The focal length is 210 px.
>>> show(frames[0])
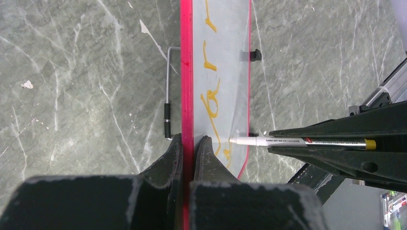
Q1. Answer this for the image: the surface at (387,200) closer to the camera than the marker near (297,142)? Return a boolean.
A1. false

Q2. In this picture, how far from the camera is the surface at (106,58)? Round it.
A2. From where the picture was taken, the surface at (106,58) is about 12 inches away.

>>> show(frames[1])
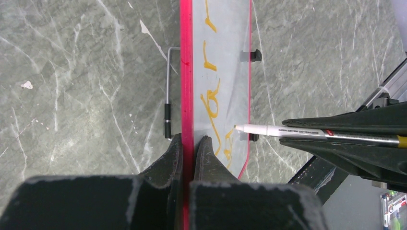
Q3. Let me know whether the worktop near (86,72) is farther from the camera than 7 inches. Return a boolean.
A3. true

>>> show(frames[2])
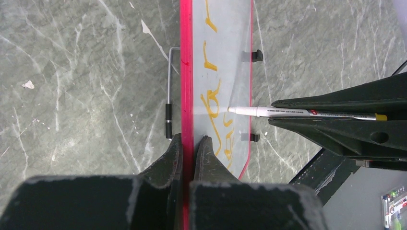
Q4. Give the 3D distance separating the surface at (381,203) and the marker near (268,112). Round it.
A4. The distance from the surface at (381,203) to the marker near (268,112) is 26 inches.

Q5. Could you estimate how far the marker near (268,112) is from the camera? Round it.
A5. The marker near (268,112) has a depth from the camera of 7 inches.

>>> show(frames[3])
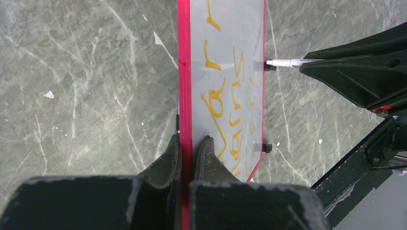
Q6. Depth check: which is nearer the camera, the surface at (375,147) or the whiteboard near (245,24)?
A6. Between the surface at (375,147) and the whiteboard near (245,24), the one more in the foreground is the whiteboard near (245,24).

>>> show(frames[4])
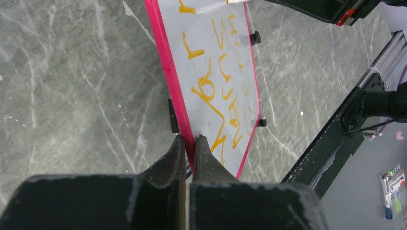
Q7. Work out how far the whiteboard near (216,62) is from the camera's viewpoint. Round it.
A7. The camera is separated from the whiteboard near (216,62) by 7 inches.

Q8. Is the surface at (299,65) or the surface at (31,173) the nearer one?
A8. Depth-wise, of the surface at (299,65) and the surface at (31,173), the nearer is the surface at (31,173).

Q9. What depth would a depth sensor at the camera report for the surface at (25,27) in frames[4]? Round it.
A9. The distance from the camera to the surface at (25,27) in frames[4] is 10 inches.

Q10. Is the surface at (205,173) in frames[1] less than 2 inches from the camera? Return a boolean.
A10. false

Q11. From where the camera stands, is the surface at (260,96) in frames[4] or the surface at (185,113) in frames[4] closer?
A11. In the depth comparison of the surface at (260,96) in frames[4] and the surface at (185,113) in frames[4], the closer one is the surface at (185,113) in frames[4].

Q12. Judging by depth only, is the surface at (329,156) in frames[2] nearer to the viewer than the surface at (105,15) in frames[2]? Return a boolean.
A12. false

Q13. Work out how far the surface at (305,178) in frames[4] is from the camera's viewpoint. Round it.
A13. The camera is separated from the surface at (305,178) in frames[4] by 18 inches.

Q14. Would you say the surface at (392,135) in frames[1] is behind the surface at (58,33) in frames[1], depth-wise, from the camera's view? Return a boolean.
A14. false

